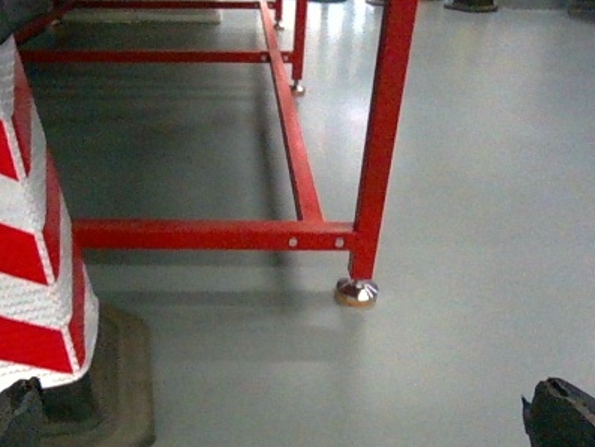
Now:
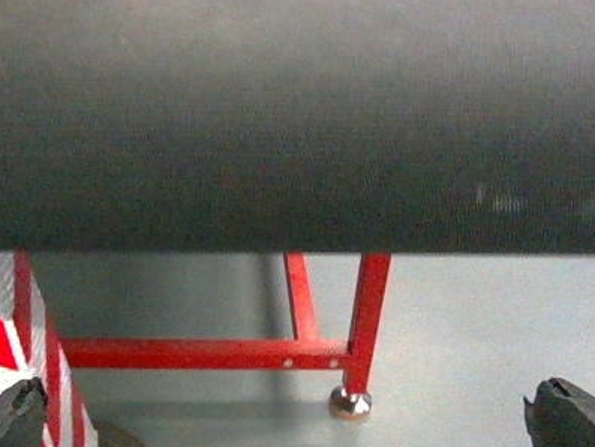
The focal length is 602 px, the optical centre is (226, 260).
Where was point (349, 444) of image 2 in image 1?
[355, 328]
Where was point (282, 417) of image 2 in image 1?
[287, 305]
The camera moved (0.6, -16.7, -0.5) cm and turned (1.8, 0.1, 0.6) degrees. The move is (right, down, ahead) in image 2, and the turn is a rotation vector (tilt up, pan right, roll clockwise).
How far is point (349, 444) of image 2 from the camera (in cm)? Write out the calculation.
In image 1: (355, 328)
Lens distortion: small
Corrected for the turn = (355, 328) rotated by (-1.8, -0.1, -0.6) degrees = (355, 346)
Shift in y = 346 − 444 = -98 px
Pixels from centre = 346 − 260 = 86 px
Depth = (focal length × move down − pixels from centre × move ahead) ÷ shift = (602 × (-16.7) − 86 × (-0.5)) ÷ (-98) = (-10053.4 − (-43)) ÷ (-98) = -10010.4 ÷ (-98) = 102.1 cm
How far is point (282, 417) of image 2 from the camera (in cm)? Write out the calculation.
In image 1: (287, 305)
Lens distortion: small
Corrected for the turn = (287, 305) rotated by (-1.8, -0.1, -0.6) degrees = (287, 323)
Shift in y = 323 − 417 = -94 px
Pixels from centre = 323 − 260 = 63 px
Depth = (focal length × move down − pixels from centre × move ahead) ÷ shift = (602 × (-16.7) − 63 × (-0.5)) ÷ (-94) = (-10053.4 − (-31.5)) ÷ (-94) = -10021.9 ÷ (-94) = 106.6 cm
